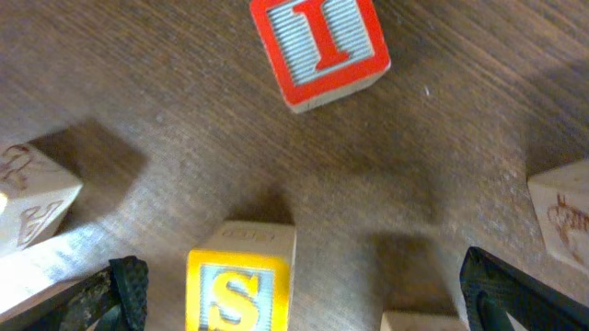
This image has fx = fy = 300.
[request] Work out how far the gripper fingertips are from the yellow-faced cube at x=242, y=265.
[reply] about 1.7 cm
